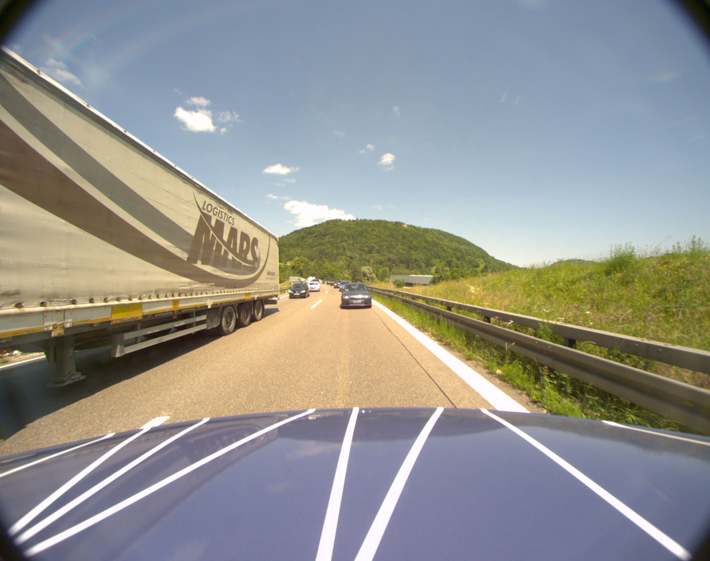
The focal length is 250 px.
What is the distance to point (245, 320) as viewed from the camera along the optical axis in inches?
353

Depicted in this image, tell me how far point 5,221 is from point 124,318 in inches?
71.3

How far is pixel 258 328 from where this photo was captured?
937 centimetres

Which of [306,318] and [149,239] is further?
[306,318]

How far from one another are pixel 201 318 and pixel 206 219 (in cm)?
253

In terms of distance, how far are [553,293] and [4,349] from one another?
13499mm

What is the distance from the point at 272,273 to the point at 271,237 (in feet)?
5.72

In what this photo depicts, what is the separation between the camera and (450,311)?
6901 mm

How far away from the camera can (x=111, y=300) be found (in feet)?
12.2

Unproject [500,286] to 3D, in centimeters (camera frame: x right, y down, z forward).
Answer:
(764, 16, 1321)

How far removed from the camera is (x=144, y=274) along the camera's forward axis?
4.35m

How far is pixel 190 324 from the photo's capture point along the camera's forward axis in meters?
6.22

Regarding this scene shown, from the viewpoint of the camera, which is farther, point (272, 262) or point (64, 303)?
point (272, 262)

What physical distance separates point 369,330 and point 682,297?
25.4 feet

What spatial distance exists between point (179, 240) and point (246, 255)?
11.7 ft

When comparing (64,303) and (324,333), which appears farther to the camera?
(324,333)

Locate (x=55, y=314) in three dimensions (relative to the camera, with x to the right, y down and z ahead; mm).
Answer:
(-3615, 371, 2994)

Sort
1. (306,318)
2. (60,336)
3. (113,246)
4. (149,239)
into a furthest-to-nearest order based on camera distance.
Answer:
(306,318)
(149,239)
(113,246)
(60,336)

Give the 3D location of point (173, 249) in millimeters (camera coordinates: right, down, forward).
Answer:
(-3745, -685, 5099)

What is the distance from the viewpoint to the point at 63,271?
10.2 ft

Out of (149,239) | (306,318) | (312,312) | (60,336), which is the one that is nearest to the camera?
(60,336)

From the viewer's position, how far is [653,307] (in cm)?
643

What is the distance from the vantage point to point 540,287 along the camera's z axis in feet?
35.0
